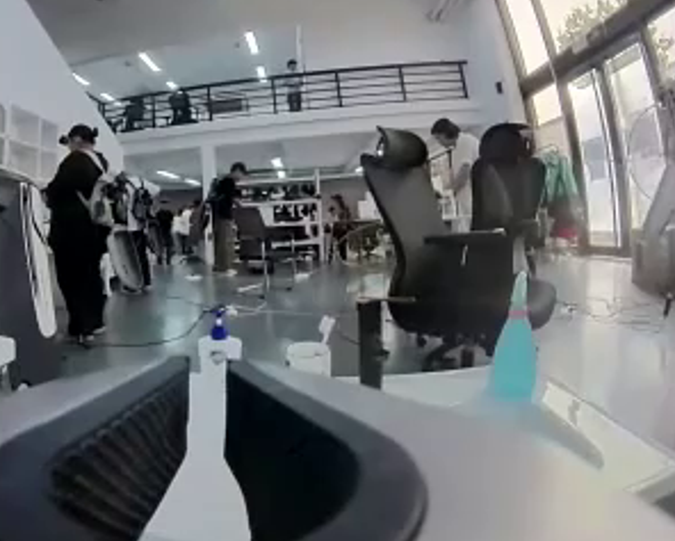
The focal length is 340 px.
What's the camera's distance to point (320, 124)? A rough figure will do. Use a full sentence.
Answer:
The estimated depth of point (320, 124) from the camera is 19 feet.
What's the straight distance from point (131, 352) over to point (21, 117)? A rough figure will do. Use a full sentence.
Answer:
In the real scene, point (131, 352) and point (21, 117) are separated by 7 feet, point to point.
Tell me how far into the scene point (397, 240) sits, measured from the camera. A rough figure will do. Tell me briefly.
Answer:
From the lens, point (397, 240) is about 4 feet away.
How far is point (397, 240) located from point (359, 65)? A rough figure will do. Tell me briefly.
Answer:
Going straight from point (397, 240) to point (359, 65) covers 19 feet.
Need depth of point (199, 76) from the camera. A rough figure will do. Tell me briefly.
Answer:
The z-distance from the camera to point (199, 76) is 20 feet.
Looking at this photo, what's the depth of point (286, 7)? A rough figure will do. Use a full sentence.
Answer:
As far as I can tell, point (286, 7) is 17 feet from the camera.
